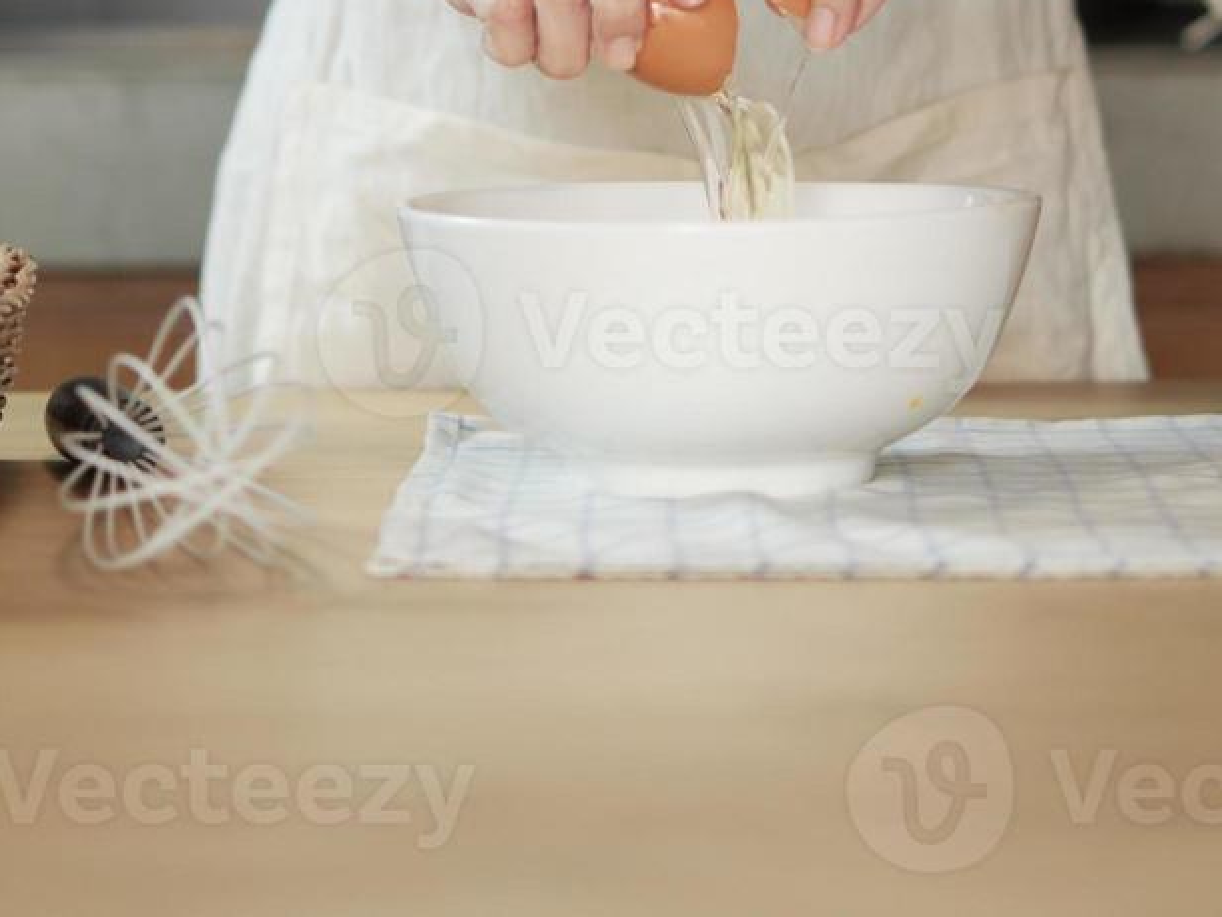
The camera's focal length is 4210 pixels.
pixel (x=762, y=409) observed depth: 1.4 m
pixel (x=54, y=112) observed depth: 2.3 m
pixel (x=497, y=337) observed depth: 1.4 m
